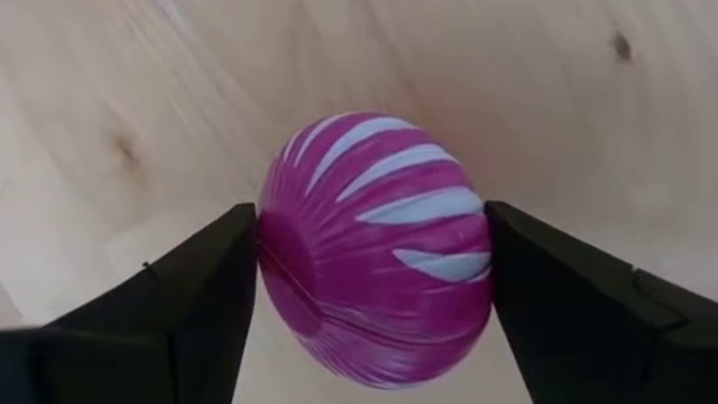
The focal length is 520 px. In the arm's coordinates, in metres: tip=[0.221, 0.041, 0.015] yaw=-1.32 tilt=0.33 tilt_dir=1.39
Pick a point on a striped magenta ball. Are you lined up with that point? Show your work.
Striped magenta ball: pixel (377, 250)
Where the gripper would land: (367, 224)
Gap right in the picture ≈ 0.005 m
Gap up in the picture ≈ 0.005 m (measured in the arm's xy plane; from this camera angle, the point appears below the landing spot)
Picture right, in the arm's axes = (cos(yaw), sin(yaw)) = (cos(-1.32), sin(-1.32)) = (0.248, -0.969)
Picture up, in the arm's axes = (-sin(yaw), cos(yaw)) = (0.969, 0.248)
Move = gap right × picture right + gap up × picture up = 0.005 × (0.248, -0.969) + 0.005 × (0.969, 0.248) = (0.006, -0.004) m
New position = tip + move = (0.221, 0.041) + (0.006, -0.004) = (0.227, 0.037) m
Distance to move = √(0.006² + (-0.004)²) = 0.007 m
Lined up (within 0.02 m)? 0.007 < 0.02, so yes
